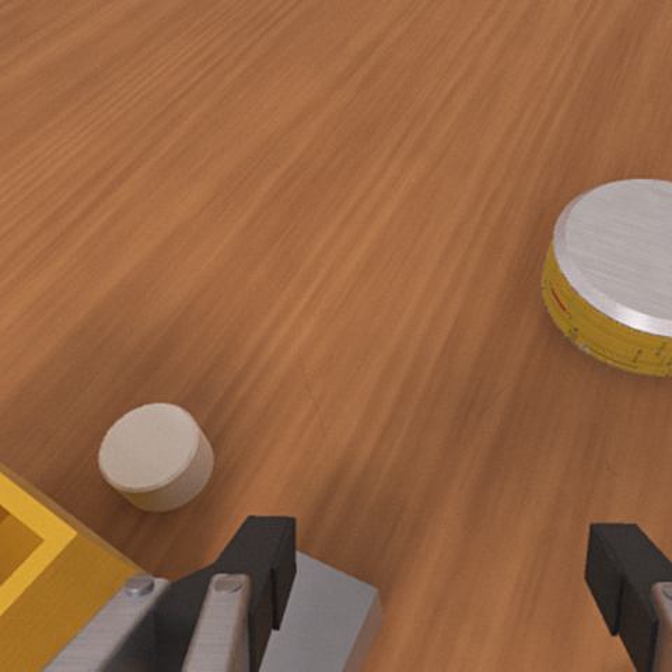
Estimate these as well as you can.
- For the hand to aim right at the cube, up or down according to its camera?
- Down.
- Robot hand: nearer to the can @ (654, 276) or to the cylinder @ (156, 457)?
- The cylinder.
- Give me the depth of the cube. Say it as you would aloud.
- Fifteen centimetres.
